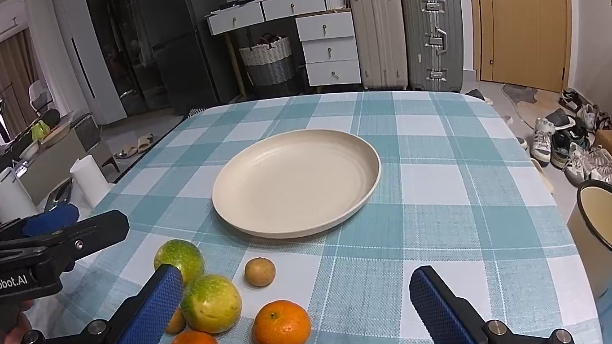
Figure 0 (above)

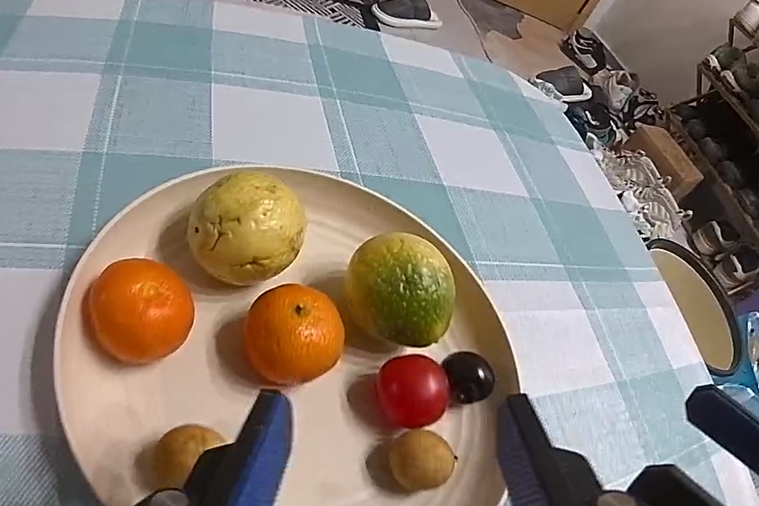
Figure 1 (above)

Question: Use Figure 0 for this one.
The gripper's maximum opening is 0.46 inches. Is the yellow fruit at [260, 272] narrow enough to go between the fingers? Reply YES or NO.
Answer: NO.

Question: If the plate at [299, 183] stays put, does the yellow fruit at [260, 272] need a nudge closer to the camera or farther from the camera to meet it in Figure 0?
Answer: Farther.

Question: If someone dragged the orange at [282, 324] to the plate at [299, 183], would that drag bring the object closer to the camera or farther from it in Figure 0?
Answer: Farther.

